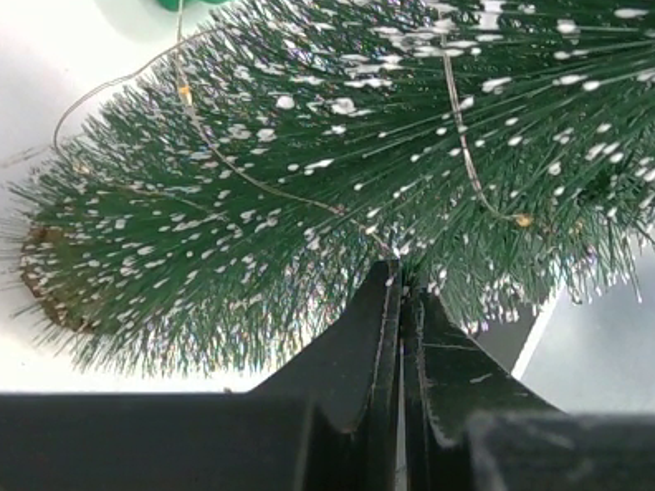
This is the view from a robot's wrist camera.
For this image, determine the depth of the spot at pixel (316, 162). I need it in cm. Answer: 15.2
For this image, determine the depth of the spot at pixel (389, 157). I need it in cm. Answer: 13.6
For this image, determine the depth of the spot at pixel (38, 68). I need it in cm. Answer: 35.5
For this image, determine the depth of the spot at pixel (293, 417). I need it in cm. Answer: 3.7
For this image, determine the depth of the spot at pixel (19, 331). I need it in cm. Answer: 33.4
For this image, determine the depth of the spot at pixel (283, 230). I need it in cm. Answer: 17.0
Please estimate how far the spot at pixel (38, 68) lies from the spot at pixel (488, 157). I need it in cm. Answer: 30.8
